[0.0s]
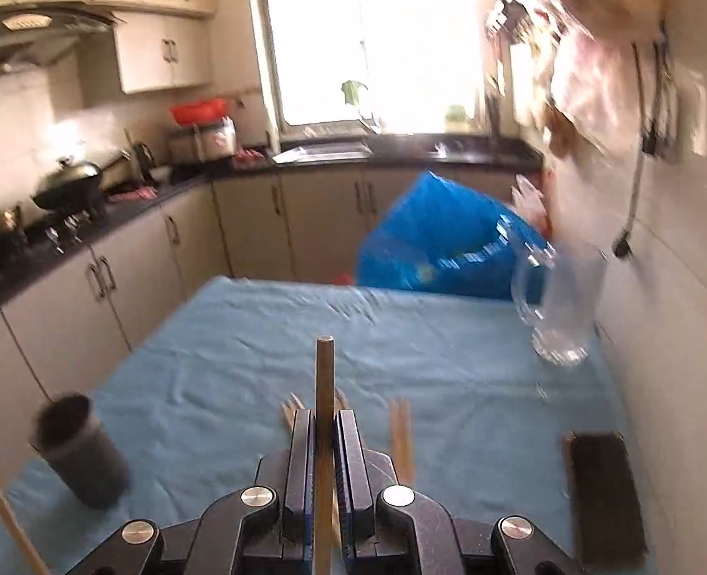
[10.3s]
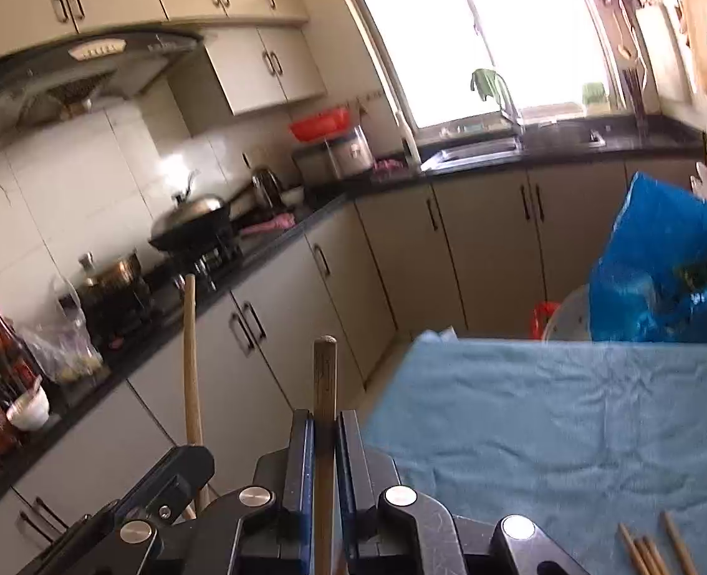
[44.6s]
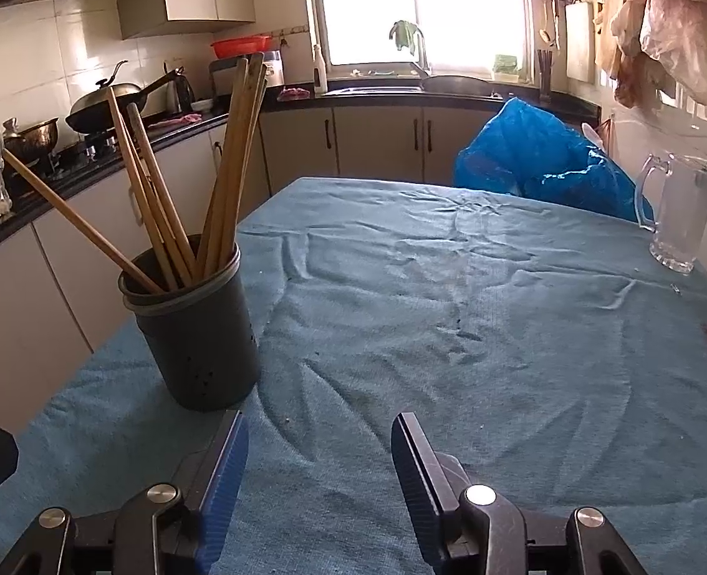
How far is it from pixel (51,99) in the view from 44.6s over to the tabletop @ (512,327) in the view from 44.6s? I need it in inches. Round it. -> Straight-line distance, pixel (51,99) in the view from 44.6s to the tabletop @ (512,327) in the view from 44.6s: 65 inches.
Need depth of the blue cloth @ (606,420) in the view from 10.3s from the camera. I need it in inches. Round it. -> Looking through the camera, the blue cloth @ (606,420) in the view from 10.3s is about 13 inches away.
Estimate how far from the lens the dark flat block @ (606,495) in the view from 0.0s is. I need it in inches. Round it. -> The dark flat block @ (606,495) in the view from 0.0s has a depth from the camera of 11 inches.
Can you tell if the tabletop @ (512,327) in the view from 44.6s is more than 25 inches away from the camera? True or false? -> false
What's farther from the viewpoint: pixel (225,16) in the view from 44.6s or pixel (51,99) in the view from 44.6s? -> Between pixel (225,16) in the view from 44.6s and pixel (51,99) in the view from 44.6s, the more distant from the lens is pixel (225,16) in the view from 44.6s.
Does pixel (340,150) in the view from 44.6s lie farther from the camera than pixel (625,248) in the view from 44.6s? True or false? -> true
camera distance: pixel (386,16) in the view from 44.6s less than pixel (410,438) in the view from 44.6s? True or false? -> false
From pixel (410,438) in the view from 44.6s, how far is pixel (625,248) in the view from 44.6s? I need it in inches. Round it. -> Measured point to point, pixel (410,438) in the view from 44.6s and pixel (625,248) in the view from 44.6s are 20 inches apart.
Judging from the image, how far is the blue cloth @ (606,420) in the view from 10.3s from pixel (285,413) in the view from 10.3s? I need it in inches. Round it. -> The distance of the blue cloth @ (606,420) in the view from 10.3s from pixel (285,413) in the view from 10.3s is about 41 inches.
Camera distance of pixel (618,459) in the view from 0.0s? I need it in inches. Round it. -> Pixel (618,459) in the view from 0.0s has a depth from the camera of 12 inches.
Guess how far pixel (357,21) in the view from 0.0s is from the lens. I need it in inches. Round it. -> The distance from the camera to pixel (357,21) in the view from 0.0s is 67 inches.
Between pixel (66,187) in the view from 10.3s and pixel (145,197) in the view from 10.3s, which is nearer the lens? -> Of pixel (145,197) in the view from 10.3s and pixel (66,187) in the view from 10.3s, the lower depth value goes to pixel (66,187) in the view from 10.3s.
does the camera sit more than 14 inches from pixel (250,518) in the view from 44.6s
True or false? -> false
